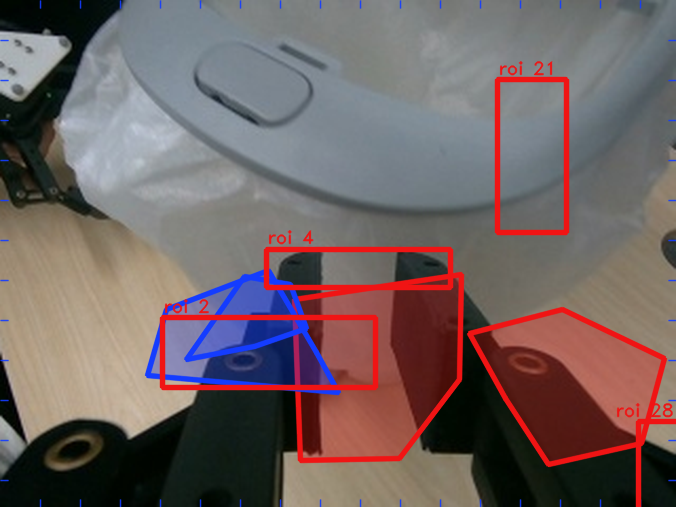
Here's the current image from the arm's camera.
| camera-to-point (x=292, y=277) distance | 4 inches |
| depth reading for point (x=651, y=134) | 6 inches |
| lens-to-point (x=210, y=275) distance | 7 inches |
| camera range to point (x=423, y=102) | 11 inches |
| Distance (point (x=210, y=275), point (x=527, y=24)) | 8 inches |
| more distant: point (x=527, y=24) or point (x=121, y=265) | point (x=121, y=265) |
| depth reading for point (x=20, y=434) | 16 inches |
